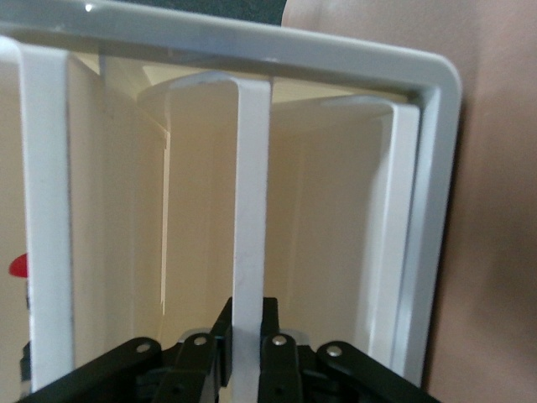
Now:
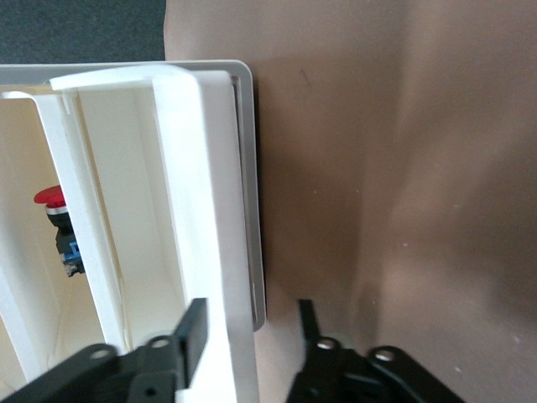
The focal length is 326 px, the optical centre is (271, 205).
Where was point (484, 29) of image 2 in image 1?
out of view
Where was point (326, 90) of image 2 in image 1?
out of view
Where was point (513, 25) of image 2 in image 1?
out of view
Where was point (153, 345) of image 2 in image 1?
on the gripper
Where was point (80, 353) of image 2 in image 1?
on the gripper
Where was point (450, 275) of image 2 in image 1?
out of view
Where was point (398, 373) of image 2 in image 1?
on the gripper
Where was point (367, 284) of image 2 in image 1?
out of view
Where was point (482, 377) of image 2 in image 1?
out of view
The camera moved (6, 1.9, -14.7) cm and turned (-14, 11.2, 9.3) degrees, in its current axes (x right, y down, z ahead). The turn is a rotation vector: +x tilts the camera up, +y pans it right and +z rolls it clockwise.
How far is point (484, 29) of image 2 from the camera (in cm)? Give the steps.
Same point in image 1: out of view, so can't triangulate
Depth ≈ 11.2 cm
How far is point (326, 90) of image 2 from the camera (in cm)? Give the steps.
Same point in image 1: out of view, so can't triangulate
Depth ≈ 19.8 cm
